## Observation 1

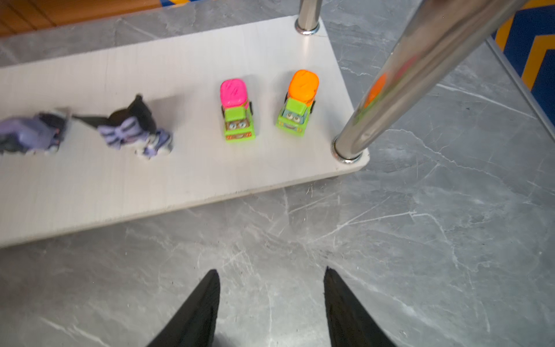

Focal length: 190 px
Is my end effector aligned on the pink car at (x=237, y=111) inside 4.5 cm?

no

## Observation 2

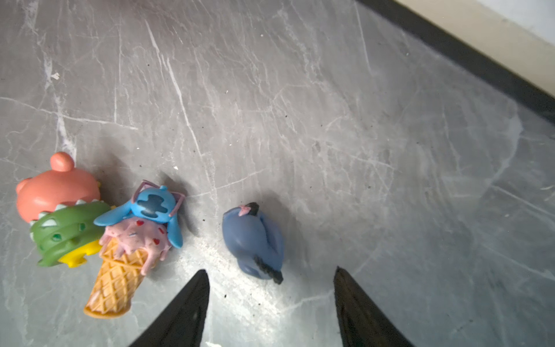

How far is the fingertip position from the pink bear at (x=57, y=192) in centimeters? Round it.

14 cm

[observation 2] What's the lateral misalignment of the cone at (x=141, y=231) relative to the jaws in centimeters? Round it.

left: 8 cm

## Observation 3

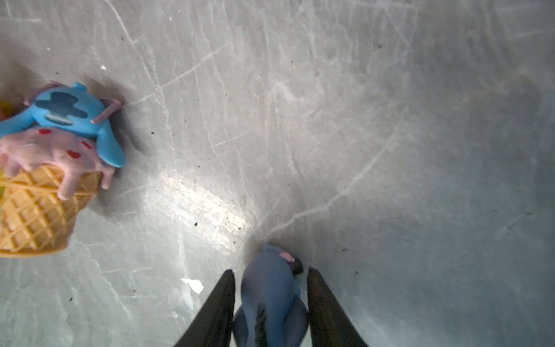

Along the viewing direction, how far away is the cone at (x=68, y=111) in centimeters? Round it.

9 cm

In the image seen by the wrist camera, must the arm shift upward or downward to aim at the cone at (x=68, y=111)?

up

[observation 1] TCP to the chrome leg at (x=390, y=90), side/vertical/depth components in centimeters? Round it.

right: 7 cm / up: 8 cm / forward: 5 cm

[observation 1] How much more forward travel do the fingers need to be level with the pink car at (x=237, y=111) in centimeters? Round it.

12 cm

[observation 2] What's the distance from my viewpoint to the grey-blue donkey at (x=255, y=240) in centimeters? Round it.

11 cm

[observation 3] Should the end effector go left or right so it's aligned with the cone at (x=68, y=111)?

left

